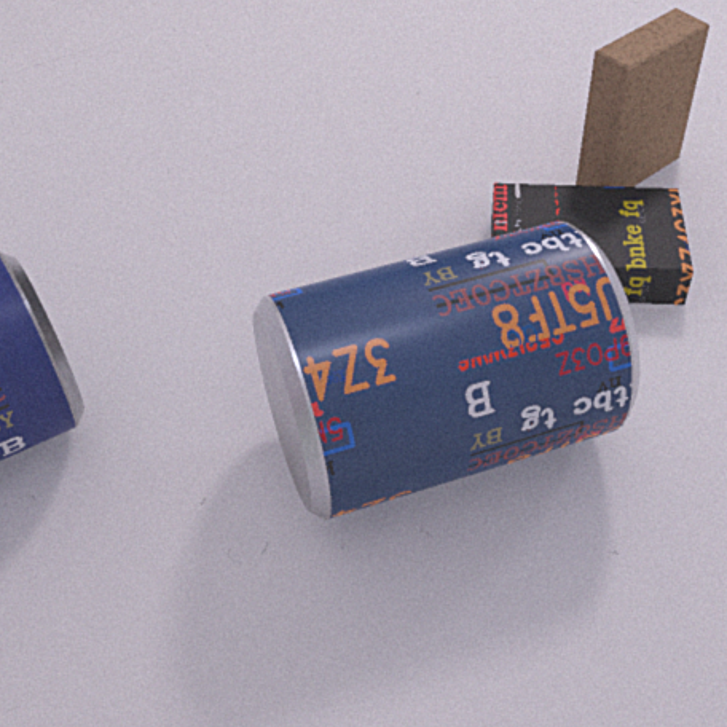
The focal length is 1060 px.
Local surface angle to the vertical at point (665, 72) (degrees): 0°
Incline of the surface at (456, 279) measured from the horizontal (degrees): 2°
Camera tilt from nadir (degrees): 42°
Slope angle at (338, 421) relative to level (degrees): 51°
